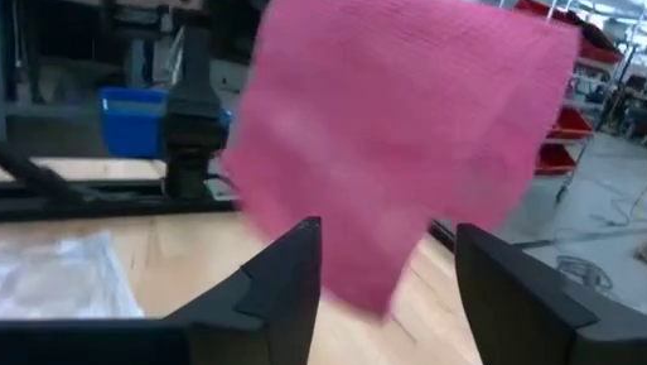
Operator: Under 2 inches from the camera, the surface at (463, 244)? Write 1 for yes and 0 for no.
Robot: 0
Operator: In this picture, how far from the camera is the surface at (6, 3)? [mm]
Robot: 1904 millimeters
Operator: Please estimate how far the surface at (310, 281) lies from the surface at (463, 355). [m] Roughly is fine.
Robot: 0.41 meters
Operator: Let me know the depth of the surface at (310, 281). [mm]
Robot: 88 millimeters
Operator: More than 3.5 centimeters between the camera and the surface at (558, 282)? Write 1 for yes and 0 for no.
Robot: 1
